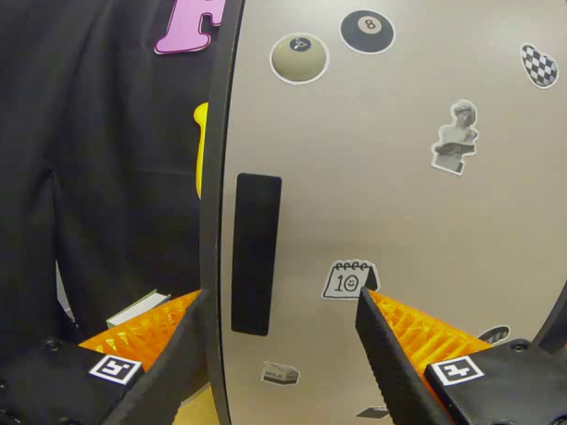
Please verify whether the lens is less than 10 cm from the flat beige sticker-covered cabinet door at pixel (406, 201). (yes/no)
No
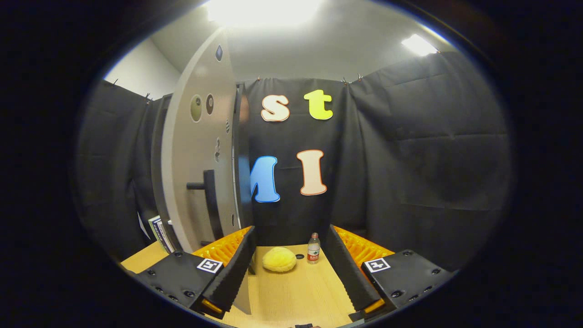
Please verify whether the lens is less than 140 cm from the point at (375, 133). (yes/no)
Yes
